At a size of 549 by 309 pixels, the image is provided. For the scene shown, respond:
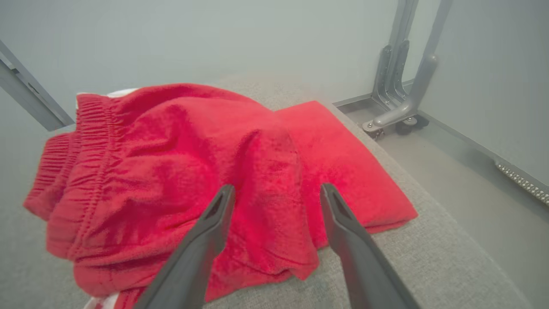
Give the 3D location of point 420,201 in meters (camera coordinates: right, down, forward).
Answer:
(0.123, 0.039, 0.172)

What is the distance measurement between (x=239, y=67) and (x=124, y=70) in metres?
0.290

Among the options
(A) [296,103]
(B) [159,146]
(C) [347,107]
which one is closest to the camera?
(B) [159,146]

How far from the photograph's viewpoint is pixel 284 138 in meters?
0.143

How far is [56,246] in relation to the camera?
3.93 inches

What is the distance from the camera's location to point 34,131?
52.1 centimetres

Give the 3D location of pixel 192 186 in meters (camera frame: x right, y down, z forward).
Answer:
(-0.049, 0.020, 0.130)

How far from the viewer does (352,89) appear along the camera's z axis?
750 mm

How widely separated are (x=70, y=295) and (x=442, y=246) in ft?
0.839

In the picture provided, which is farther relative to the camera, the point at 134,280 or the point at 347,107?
the point at 347,107

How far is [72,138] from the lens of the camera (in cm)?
13.0

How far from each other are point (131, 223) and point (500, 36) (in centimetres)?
70.9

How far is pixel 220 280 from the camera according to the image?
12.4 centimetres

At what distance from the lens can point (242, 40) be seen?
1.805ft

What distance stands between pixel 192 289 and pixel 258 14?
1.983ft

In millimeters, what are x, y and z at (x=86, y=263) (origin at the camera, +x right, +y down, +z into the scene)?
(-95, 56, 104)

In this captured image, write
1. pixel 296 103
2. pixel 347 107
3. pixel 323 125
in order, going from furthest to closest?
pixel 347 107
pixel 296 103
pixel 323 125

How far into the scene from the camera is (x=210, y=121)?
14.1 cm

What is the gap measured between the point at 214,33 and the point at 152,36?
145 mm

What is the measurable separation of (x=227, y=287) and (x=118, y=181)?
88mm

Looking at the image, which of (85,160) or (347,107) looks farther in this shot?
(347,107)

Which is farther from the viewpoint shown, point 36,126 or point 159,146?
point 36,126

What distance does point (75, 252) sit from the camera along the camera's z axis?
0.101 meters
